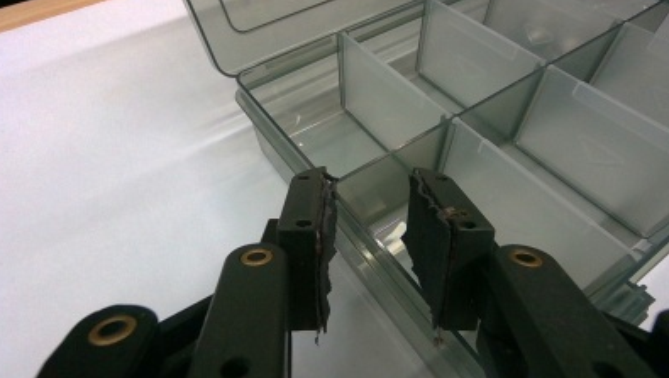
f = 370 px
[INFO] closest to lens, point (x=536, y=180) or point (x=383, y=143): point (x=536, y=180)
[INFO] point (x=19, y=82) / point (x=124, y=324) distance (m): 0.236
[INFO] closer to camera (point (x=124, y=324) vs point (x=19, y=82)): point (x=124, y=324)
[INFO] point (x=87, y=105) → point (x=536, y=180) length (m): 0.216
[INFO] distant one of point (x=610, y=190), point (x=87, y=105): point (x=87, y=105)
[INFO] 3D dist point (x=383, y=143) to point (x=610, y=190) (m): 0.089
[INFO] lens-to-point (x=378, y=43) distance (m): 0.170
